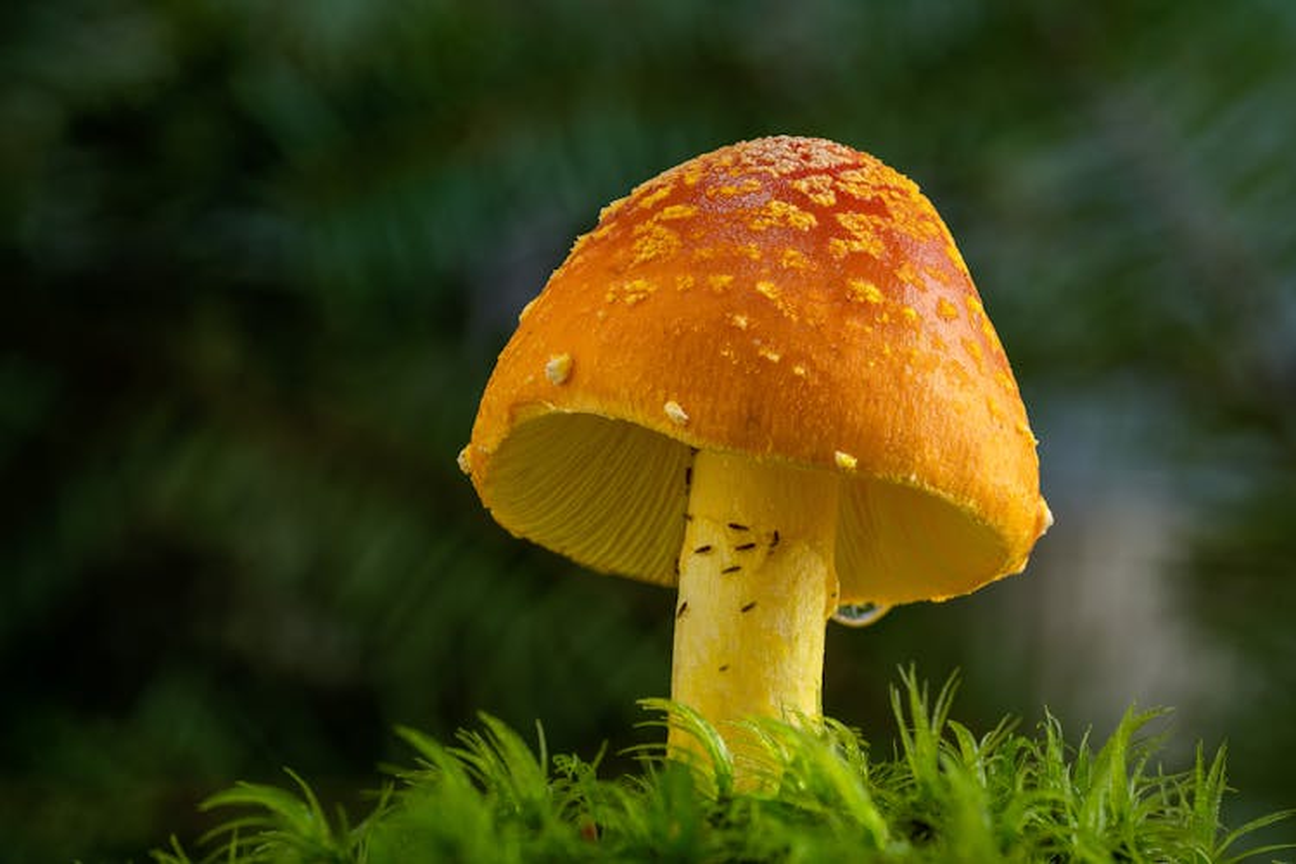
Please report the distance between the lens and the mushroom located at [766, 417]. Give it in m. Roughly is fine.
0.19 m

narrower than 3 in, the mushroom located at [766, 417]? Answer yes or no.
yes

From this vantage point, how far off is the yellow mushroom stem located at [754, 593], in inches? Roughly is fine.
8 in

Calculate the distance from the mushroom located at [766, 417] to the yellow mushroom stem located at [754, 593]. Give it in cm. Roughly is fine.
3 cm

